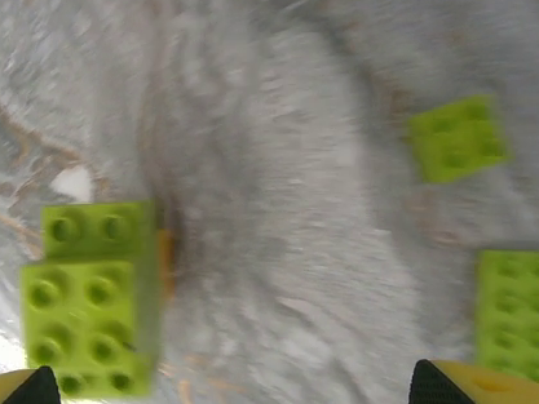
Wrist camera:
After the wrist spins the camera 360 degrees about its viewing axis, where does the lime-green lego brick located at x=456, y=138 appear, left or right?
Right.
Which direction, right or left, in the camera's frame, would you tell someone to slide the gripper so it sits level with the lime-green lego brick located at x=456, y=138 side to side?
Right.
Assuming grippers parked at each side edge of the image and the closer one picks things up, will the right gripper pick up the lime lego brick located at x=92, y=297?
No.
